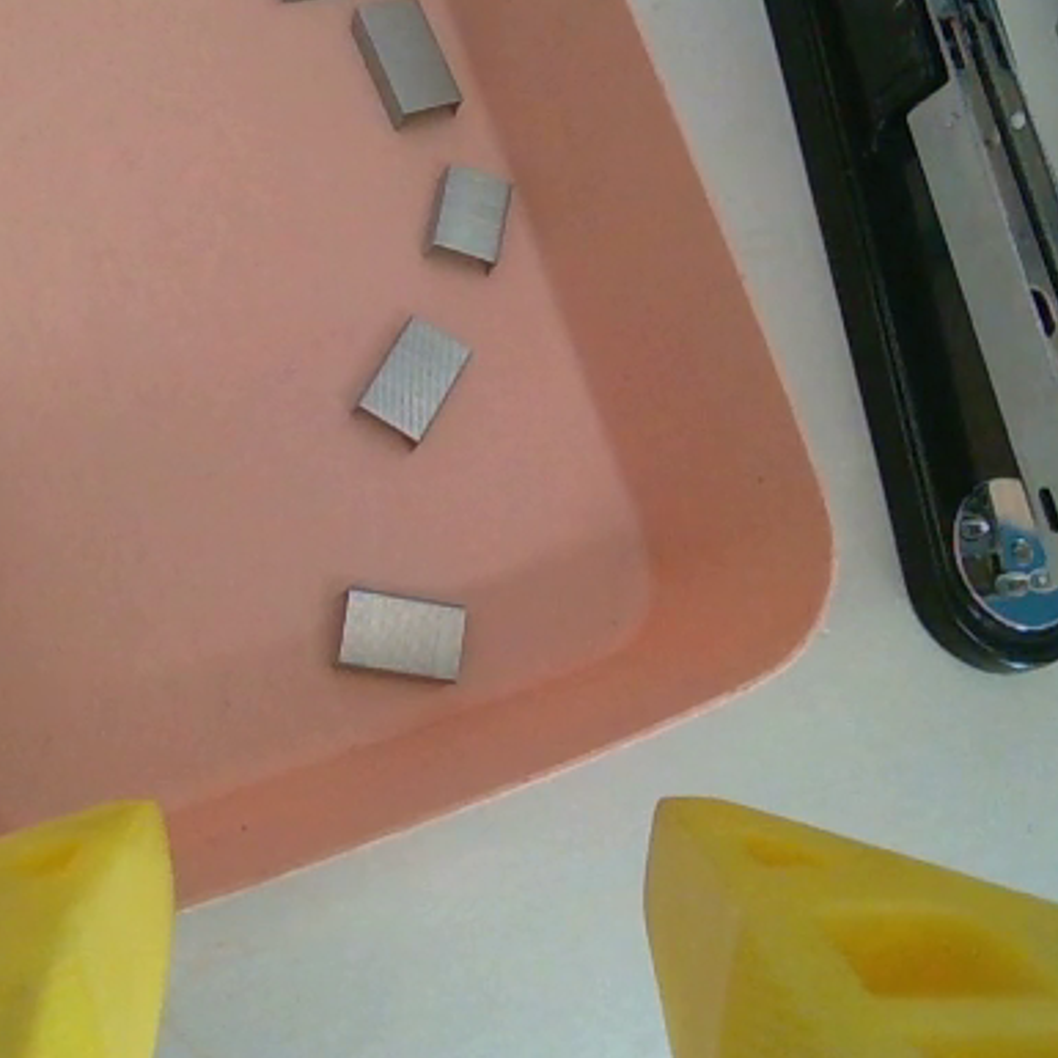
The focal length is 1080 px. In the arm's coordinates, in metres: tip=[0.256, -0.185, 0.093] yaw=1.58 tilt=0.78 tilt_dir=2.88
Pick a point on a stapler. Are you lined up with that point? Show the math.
Stapler: pixel (1004, 399)
Spot straight below the gripper: (326, 833)
Error right in the picture ≈ 0.126 m
Error up in the picture ≈ 0.071 m
Picture right, in the arm's axes = (cos(yaw), sin(yaw)) = (cos(1.58), sin(1.58)) = (-0.009, 1.000)
Picture up, in the arm's axes = (-sin(yaw), cos(yaw)) = (-1.000, -0.009)
Move = error right × picture right + error up × picture up = 0.126 × (-0.009, 1.000) + 0.071 × (-1.000, -0.009) = (-0.072, 0.125) m
Target = tip + move = (0.256, -0.185) + (-0.072, 0.125) = (0.184, -0.060) m
Length of the move = √((-0.072)² + 0.125²) = 0.144 m
Lined up (within 0.02 m)? 0.144 ≥ 0.02, so no
